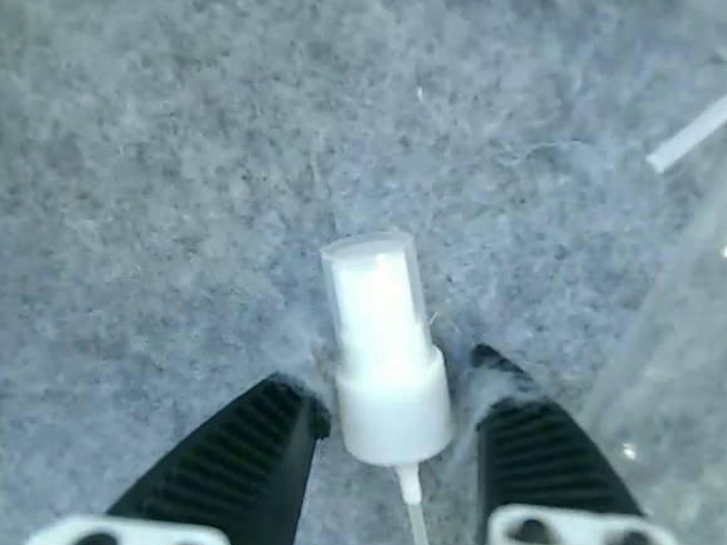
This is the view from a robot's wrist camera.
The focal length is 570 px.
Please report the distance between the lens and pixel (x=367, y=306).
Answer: Around 103 millimeters.
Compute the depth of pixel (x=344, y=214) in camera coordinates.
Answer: Around 117 millimeters.
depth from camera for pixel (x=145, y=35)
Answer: Around 110 millimeters.
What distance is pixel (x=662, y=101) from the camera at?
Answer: Around 101 millimeters.
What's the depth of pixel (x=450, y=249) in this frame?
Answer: Around 116 millimeters.
